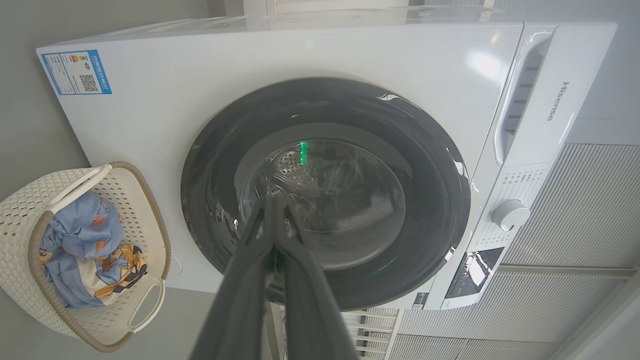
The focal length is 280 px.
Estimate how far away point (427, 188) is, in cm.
40.6
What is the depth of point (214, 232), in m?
0.492
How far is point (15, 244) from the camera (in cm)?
31.9
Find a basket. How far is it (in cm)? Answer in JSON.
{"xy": [12, 227], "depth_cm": 32.9}
